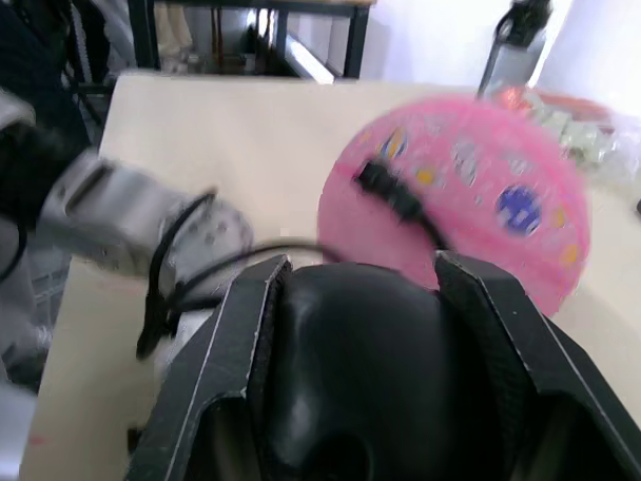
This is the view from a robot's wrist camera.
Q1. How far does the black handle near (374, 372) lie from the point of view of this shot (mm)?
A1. 66

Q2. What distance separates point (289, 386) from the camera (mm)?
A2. 65

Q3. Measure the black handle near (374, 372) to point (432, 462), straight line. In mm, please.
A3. 15

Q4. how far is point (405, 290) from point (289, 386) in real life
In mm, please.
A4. 30

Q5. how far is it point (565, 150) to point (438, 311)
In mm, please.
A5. 617

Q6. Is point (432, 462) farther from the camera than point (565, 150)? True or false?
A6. False

